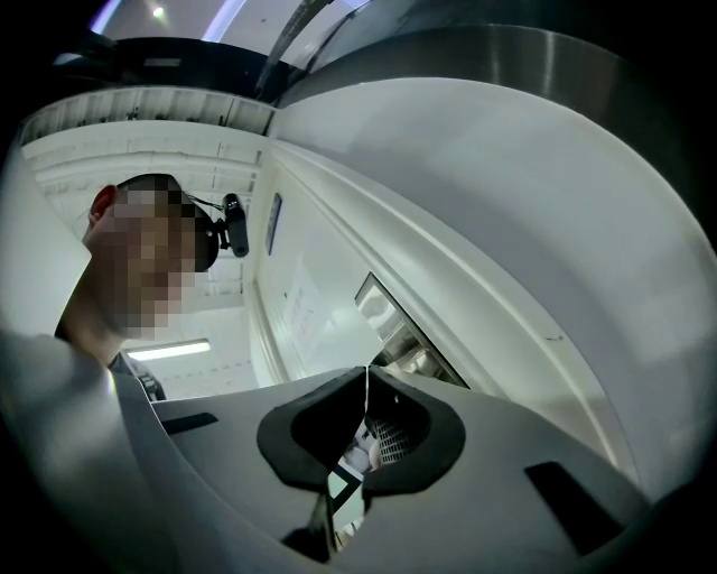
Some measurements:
| distance camera to the surface at 504,194 | 12.5 cm |
| the surface at 504,194 to the surface at 305,172 dist | 40.4 cm |
| the surface at 290,233 ↔ the surface at 448,329 distance | 53.9 cm |
| the surface at 305,172 camera distance | 35.5 cm |
| Distance (the surface at 462,317, the surface at 340,327) | 26.5 cm |
